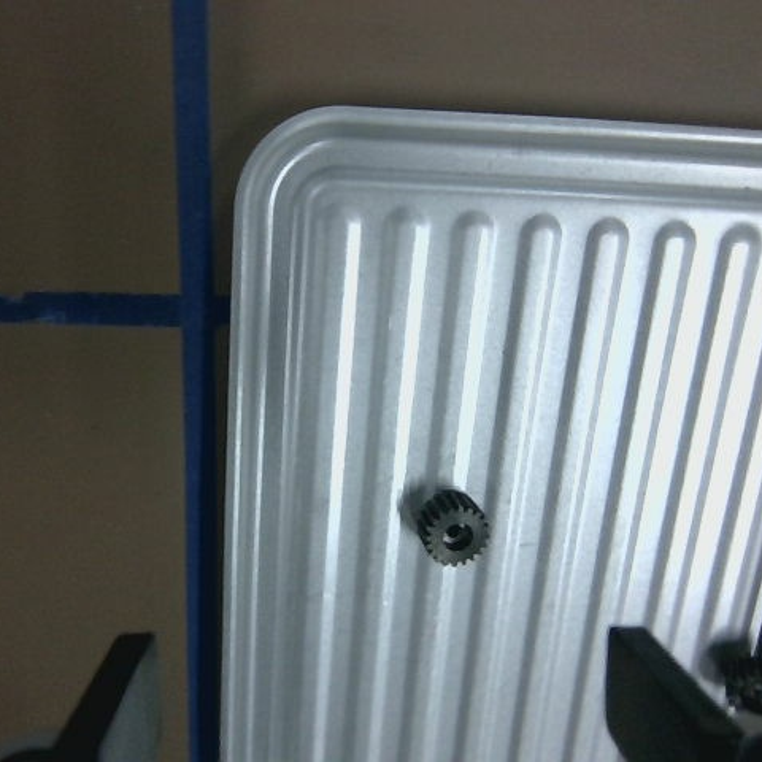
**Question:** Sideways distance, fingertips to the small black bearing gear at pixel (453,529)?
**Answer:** right 30 millimeters

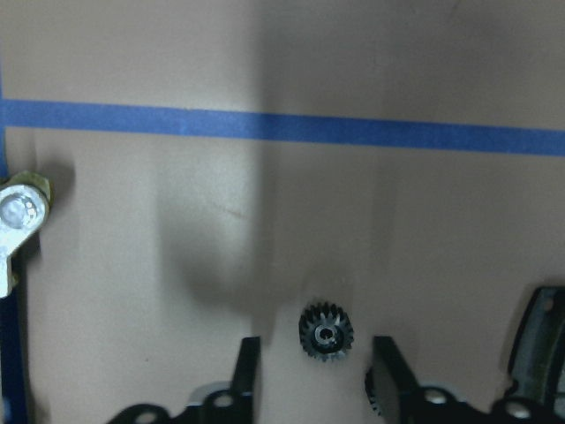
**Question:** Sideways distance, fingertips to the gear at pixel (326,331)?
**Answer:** right 4 millimeters

